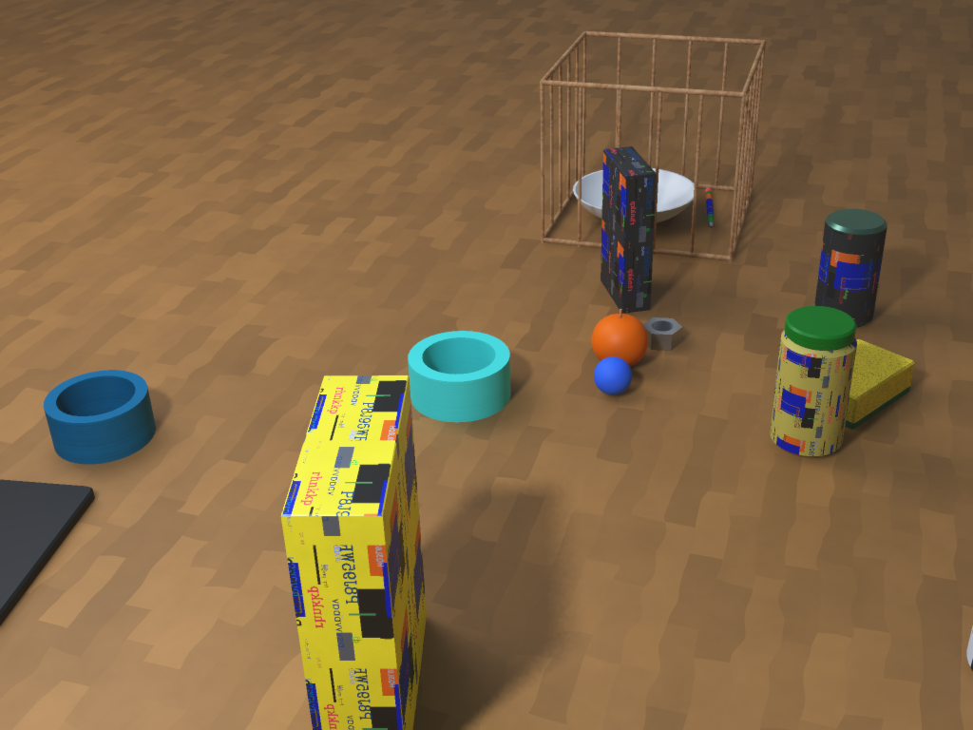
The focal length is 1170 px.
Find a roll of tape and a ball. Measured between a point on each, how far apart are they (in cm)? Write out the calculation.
Roll of tape: pixel (104, 429), depth ≈ 112.3 cm
Ball: pixel (613, 375), depth ≈ 119.5 cm
Gap in the image plane ≈ 49.9 cm
Depth gap = 119.5 - 112.3 = 7.2 cm
Total distance = √(gap in the image plane² + depth gap²) = √(49.9² + 7.2²) = 50.4 cm
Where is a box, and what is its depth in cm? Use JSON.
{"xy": [358, 555], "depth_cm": 70.3}
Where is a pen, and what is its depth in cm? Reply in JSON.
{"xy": [710, 207], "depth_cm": 161.7}
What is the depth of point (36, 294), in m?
1.467
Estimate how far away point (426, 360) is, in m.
1.225
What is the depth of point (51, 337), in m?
1.366
